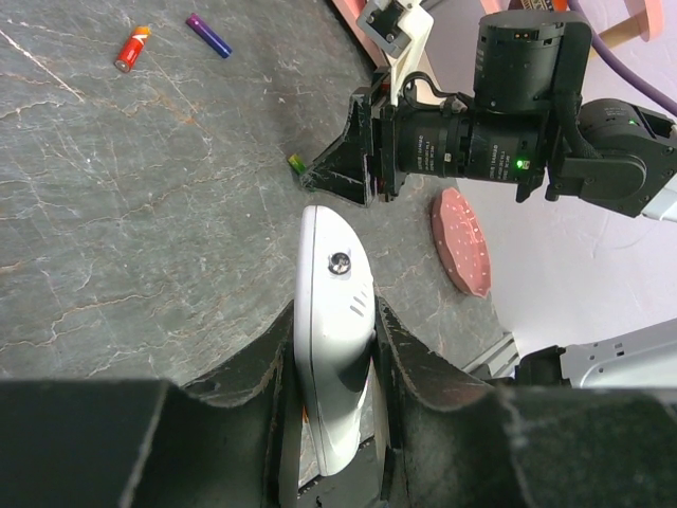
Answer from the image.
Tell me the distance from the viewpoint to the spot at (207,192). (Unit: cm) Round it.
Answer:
Approximately 32 centimetres.
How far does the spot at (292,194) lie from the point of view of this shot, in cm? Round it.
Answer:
Roughly 40 centimetres from the viewpoint.
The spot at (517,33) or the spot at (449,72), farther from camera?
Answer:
The spot at (449,72) lies farther out.
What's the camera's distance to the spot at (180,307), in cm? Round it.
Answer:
Estimated at 28 centimetres.
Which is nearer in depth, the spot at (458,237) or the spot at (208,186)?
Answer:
I'd say the spot at (208,186).
